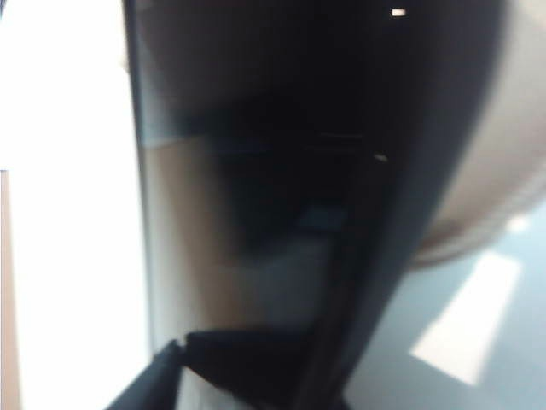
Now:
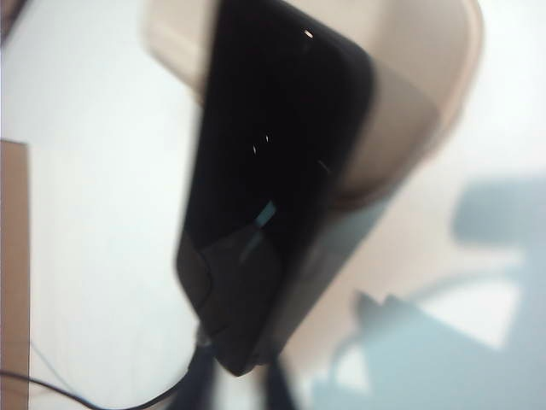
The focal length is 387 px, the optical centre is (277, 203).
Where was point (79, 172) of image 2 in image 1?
[42, 213]
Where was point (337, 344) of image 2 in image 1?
out of view
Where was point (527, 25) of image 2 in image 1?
out of view
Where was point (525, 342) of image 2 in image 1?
out of view
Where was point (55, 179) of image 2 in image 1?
[22, 223]
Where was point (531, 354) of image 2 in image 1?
out of view
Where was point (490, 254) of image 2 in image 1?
out of view
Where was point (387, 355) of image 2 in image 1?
out of view
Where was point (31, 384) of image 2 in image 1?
out of view
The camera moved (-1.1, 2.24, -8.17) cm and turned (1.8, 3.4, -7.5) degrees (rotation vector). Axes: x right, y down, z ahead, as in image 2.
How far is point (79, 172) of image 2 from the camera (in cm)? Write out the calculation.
Same point in image 1: (42, 213)
Lens distortion: small
Corrected for the turn = (42, 213) rotated by (-1.8, -3.4, 7.5) degrees = (9, 192)
Disparity in x = 9 − 79 = -70 px
Pixels from centre = 9 − 277 = -268 px
Depth = (focal length × move right − pixels from centre × move ahead) / disparity = (387 × (-1.1) − (-268) × (-8.17)) / (-70) = (-425.7 − 2189.56) / (-70) = -2615.26 / (-70) = 37.4 cm
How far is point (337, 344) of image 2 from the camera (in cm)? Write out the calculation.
Same point in image 1: out of view, so can't triangulate
Depth by eye ≈ 18.6 cm
